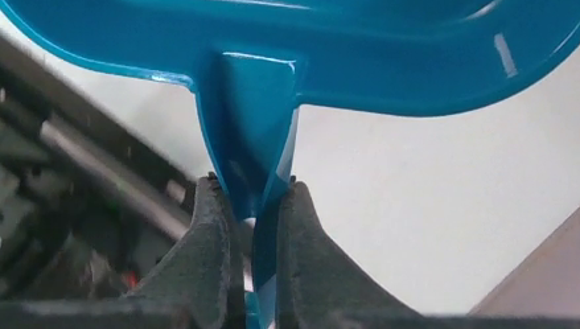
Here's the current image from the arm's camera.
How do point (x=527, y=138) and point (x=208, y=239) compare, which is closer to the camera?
point (x=208, y=239)
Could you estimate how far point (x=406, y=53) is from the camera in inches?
5
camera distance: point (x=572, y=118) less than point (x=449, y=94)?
no
